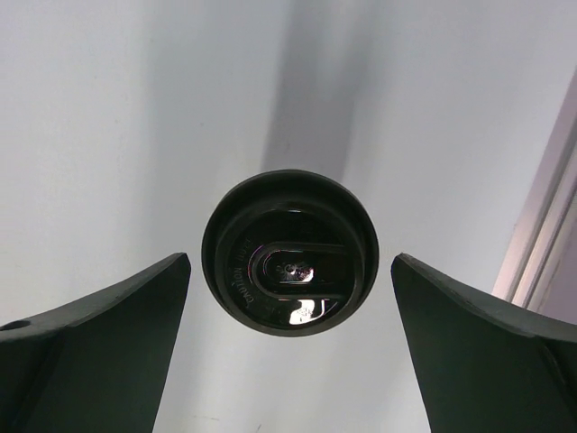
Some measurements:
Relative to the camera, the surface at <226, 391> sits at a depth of 309 mm.
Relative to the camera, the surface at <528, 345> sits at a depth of 63 mm.
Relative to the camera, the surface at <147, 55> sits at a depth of 227 mm.
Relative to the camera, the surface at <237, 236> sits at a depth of 153 mm.
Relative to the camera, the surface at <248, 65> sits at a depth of 227 mm.
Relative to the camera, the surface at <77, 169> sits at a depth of 251 mm.
